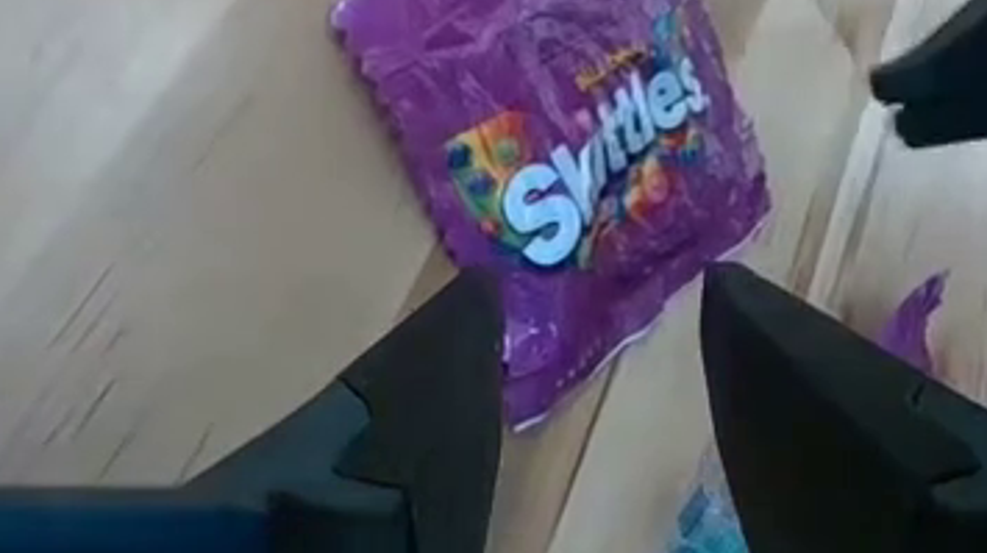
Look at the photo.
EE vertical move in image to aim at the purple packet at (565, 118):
up
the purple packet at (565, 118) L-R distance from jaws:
left: 0.5 cm
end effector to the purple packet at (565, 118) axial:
4.4 cm
